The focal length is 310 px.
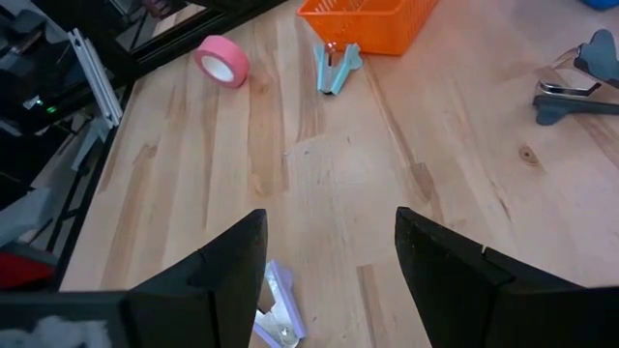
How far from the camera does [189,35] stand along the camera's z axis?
50.3 centimetres

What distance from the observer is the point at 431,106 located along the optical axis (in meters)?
0.257

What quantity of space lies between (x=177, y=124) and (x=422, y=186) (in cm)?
31.8

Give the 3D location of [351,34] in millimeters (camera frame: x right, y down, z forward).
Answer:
(43, -133, 303)

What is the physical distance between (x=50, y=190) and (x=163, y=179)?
0.469 m

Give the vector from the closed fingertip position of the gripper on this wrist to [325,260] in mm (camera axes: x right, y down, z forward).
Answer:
(2, 44, 116)

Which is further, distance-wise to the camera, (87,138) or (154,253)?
(87,138)

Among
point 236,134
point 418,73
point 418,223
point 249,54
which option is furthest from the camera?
point 249,54

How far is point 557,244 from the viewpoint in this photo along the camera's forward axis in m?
0.173

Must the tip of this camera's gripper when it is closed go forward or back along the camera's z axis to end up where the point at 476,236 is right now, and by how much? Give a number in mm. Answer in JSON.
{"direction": "forward", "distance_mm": 83}

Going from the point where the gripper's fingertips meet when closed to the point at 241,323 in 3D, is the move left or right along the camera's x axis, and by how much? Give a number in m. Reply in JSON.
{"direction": "left", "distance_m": 0.027}

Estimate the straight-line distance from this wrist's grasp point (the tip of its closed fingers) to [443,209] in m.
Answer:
0.128

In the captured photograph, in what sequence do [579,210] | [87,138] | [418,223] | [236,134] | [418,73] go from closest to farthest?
[418,223] < [579,210] < [418,73] < [236,134] < [87,138]

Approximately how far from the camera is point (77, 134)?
2.630 m

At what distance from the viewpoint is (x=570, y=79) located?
219 millimetres

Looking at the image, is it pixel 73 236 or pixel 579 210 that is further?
pixel 73 236

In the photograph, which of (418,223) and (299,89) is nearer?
(418,223)

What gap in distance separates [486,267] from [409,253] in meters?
0.036

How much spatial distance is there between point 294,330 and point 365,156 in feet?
0.458

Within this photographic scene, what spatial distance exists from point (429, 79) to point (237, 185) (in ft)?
0.652

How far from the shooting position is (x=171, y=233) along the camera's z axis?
12.01 inches

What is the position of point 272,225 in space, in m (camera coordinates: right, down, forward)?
(-0.029, 0.044, 0.260)

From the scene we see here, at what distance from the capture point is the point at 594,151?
0.189 m

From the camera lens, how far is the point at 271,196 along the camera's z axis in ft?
0.909

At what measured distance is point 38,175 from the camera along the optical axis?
2.473 m

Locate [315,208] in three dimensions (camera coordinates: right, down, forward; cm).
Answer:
(0.7, 2.9, 25.2)
